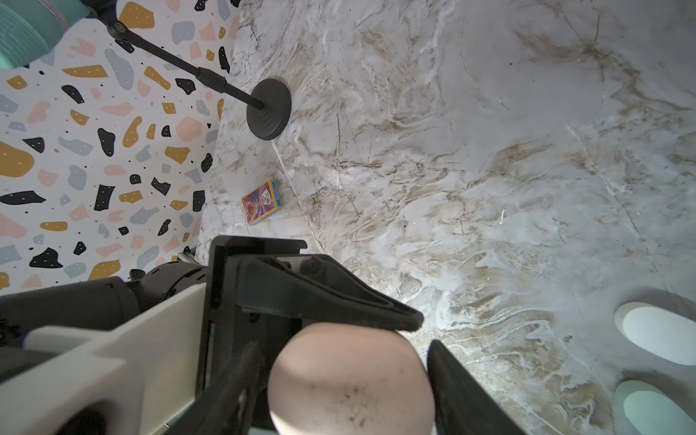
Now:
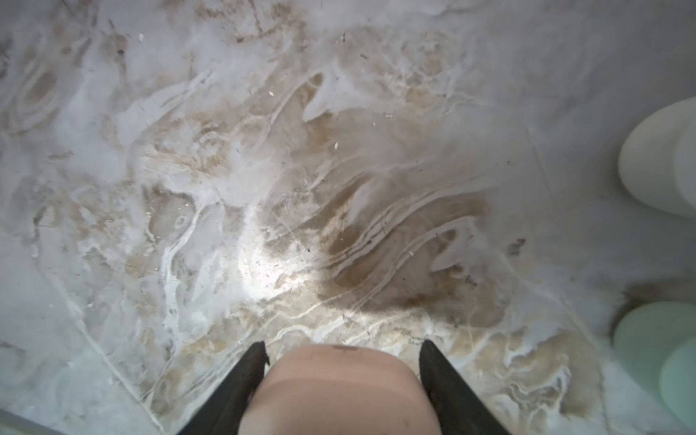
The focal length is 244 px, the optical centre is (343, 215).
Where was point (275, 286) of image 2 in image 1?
[451, 325]
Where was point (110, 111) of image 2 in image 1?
[394, 243]
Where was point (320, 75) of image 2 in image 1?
[485, 253]
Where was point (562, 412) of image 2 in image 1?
[590, 423]
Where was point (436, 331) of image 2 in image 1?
[526, 365]
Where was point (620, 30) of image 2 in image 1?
[614, 268]
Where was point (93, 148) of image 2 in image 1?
[383, 254]
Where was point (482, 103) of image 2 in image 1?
[554, 279]
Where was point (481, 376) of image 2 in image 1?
[547, 392]
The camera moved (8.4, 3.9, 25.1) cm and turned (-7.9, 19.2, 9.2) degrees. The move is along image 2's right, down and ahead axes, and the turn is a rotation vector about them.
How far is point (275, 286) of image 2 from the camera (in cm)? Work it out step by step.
Match in image 1: (451, 325)
Lens distortion: small
Corrected for the turn = (451, 325) rotated by (7.9, -19.2, -9.2) degrees = (372, 269)
Disparity in x = 372 - 275 = 97 px
Pixels from centre = 372 - 343 = 29 px
Depth = (focal length × move right - pixels from centre × move ahead) / disparity = (244 × 8.4 - 29 × 25.1) / 97 = (2049.6 - 727.9) / 97 = 1321.7 / 97 = 13.6 cm
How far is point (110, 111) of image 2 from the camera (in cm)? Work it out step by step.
Match in image 1: (394, 243)
Lens distortion: small
Corrected for the turn = (394, 243) rotated by (7.9, -19.2, -9.2) degrees = (313, 207)
Disparity in x = 313 - 110 = 203 px
Pixels from centre = 313 - 343 = -30 px
Depth = (focal length × move right - pixels from centre × move ahead) / disparity = (244 × 8.4 - (-30) × 25.1) / 203 = (2049.6 - (-753)) / 203 = 2802.6 / 203 = 13.8 cm
